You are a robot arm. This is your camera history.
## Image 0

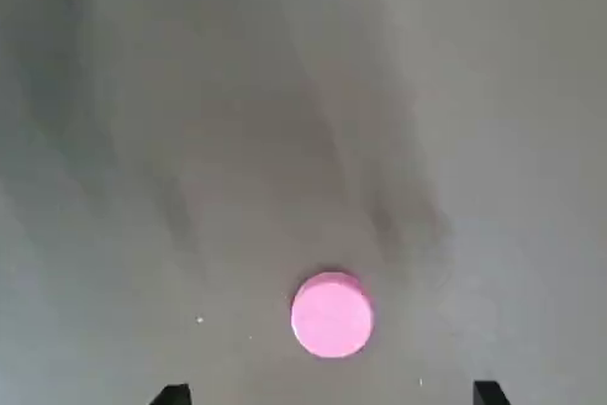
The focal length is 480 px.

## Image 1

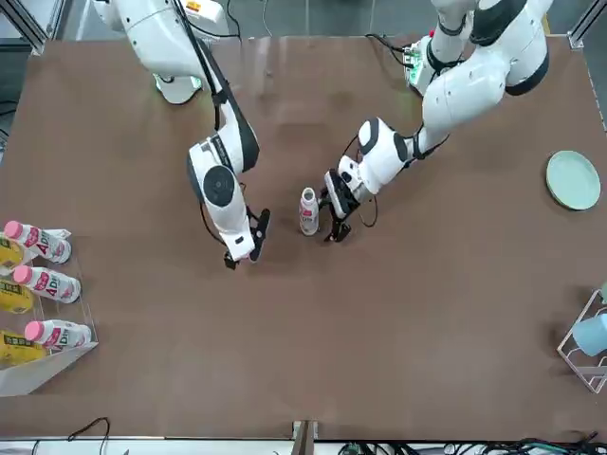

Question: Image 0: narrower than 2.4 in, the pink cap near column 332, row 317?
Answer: Yes

